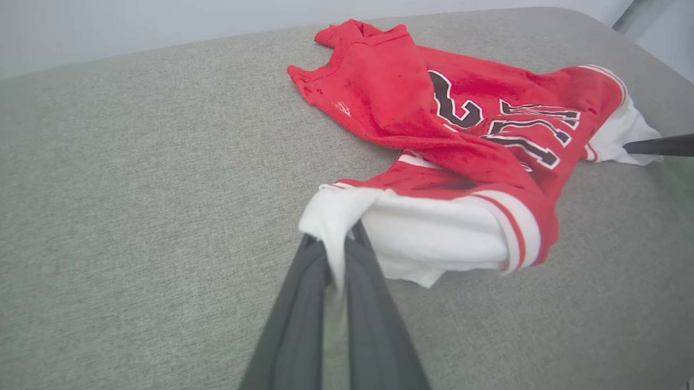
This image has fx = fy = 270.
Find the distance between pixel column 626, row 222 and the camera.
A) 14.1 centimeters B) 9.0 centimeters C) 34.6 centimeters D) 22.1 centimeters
D
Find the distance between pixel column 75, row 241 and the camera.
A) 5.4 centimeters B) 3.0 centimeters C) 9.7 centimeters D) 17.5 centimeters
D
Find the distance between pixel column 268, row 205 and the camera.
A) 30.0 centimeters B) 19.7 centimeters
B
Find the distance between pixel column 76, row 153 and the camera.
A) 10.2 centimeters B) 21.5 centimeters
B
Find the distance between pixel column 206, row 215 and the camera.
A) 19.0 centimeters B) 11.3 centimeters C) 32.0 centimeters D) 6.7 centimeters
A
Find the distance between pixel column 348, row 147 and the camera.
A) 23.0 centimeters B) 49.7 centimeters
A
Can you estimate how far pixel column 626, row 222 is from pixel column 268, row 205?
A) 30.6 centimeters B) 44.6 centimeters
A
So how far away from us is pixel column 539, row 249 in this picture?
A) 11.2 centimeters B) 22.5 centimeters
A
